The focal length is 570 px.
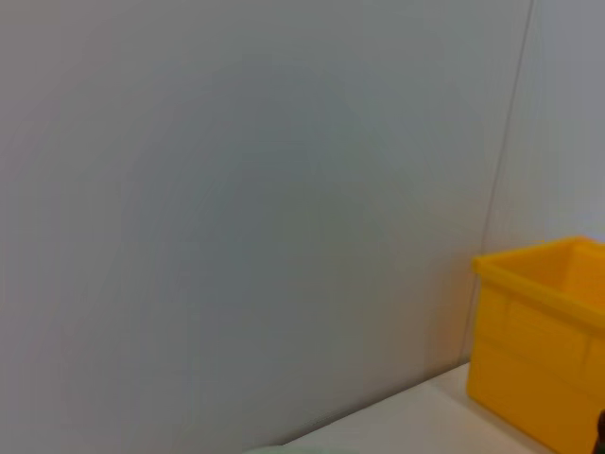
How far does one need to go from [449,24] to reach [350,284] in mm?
189

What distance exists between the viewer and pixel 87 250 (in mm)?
281

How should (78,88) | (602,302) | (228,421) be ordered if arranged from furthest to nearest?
1. (602,302)
2. (228,421)
3. (78,88)

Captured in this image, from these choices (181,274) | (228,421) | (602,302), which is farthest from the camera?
(602,302)

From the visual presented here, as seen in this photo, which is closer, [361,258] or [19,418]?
[19,418]

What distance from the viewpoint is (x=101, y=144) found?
0.887 feet

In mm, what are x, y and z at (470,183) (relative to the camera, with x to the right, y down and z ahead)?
(137, -37, 457)

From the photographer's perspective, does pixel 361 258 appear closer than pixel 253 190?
No

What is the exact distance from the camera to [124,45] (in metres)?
0.263

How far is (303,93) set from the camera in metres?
0.332

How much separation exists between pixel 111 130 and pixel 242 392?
19.0cm

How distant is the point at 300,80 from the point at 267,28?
0.117ft

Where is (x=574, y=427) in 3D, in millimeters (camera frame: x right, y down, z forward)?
(189, 135, 395)

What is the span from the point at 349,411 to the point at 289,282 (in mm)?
139

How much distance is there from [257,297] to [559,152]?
0.331m

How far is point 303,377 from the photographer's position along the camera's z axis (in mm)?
405

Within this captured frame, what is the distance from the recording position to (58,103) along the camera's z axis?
0.832 feet

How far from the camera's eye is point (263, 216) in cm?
34.0

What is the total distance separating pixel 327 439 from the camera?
16.22 inches

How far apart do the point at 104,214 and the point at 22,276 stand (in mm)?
46

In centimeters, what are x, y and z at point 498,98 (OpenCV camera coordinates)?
(15.6, -10.1, 44.8)

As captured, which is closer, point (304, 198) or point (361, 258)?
point (304, 198)

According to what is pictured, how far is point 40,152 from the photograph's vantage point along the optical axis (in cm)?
25.5
